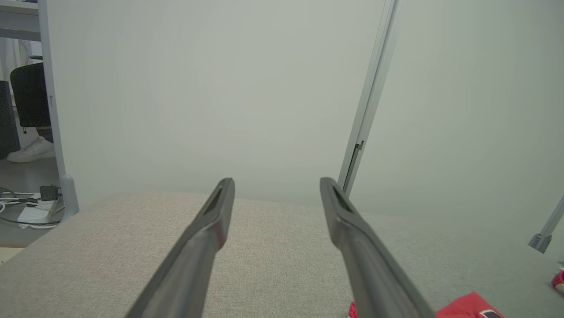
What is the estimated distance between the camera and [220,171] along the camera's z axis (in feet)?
2.455

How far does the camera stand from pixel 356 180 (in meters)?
0.822

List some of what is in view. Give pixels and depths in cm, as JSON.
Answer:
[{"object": "garment", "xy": [467, 305], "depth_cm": 24.5}]

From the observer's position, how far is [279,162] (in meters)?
0.757

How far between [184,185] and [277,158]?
0.337 metres

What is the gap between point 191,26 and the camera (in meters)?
0.609

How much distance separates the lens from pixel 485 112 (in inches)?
29.92

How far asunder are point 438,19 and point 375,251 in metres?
0.879

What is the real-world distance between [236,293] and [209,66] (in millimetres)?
602

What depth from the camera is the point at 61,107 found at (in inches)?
24.98

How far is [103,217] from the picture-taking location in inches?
15.04

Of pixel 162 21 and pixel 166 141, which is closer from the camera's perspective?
pixel 162 21

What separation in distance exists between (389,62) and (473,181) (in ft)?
1.961

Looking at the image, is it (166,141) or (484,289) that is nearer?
(484,289)

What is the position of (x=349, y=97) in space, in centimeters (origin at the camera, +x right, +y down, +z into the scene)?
(22.5, -18.3, 71.7)

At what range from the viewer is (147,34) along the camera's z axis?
602 mm

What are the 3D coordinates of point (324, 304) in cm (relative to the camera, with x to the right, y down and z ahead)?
(5.3, 18.5, 26.0)
